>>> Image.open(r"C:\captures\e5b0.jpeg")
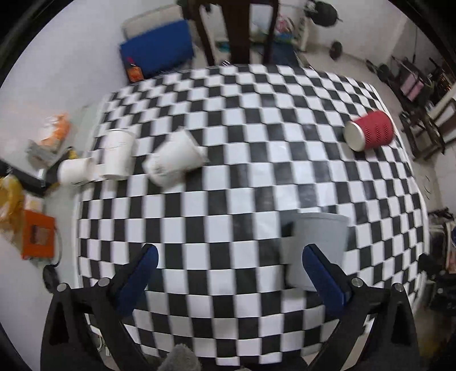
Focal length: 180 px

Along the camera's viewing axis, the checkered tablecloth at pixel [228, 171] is 0.335 metres out.
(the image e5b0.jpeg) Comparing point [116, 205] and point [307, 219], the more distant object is point [116, 205].
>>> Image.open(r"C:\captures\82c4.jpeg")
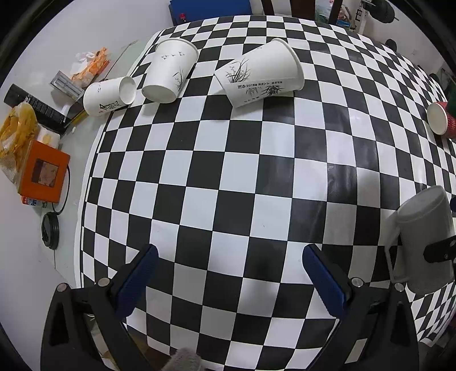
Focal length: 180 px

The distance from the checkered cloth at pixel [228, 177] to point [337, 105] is 0.180 metres.
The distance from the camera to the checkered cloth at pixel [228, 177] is 0.192 metres.
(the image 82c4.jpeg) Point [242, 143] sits 0.197 metres from the camera.
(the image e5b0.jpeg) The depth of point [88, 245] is 0.307 metres.
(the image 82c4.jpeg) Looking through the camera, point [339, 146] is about 0.175 metres away.
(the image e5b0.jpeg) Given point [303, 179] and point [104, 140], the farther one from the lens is point [104, 140].
